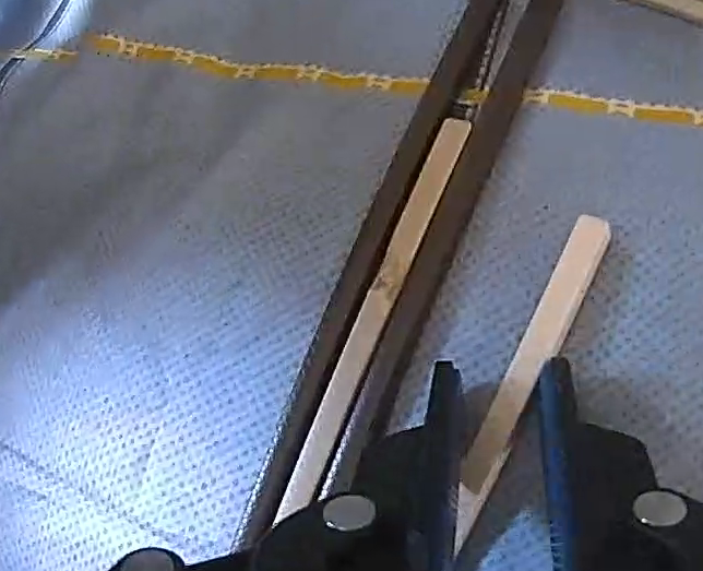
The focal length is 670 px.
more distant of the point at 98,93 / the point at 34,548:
the point at 98,93
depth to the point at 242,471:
14.1 cm
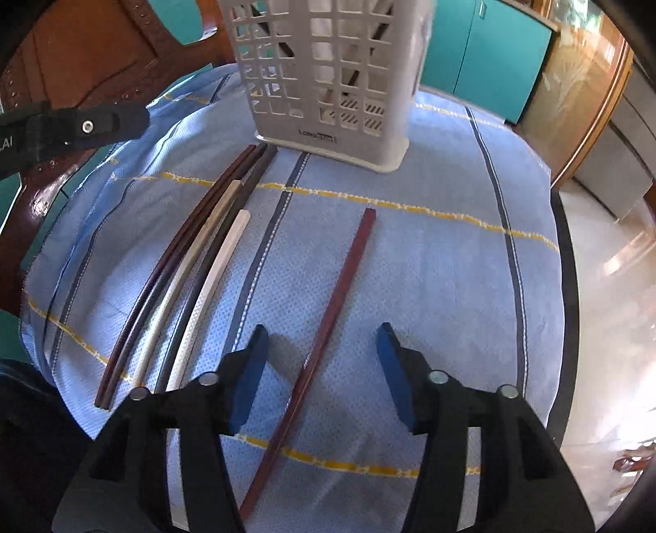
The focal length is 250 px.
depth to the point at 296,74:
13.4 cm
